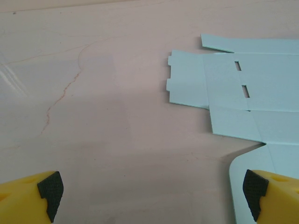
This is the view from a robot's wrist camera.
1. Is the paper box seen at (243, 93) beyond where the jaws end up after a 6 centimeters advance along their pointing direction? Write 1 for yes and 0 for no.
1
2. To center the paper box seen at (243, 93) on the gripper's axis, what sideways and vertical motion is required? Tell me briefly.
10.3 centimeters right and 0.1 centimeters up in the tool frame.
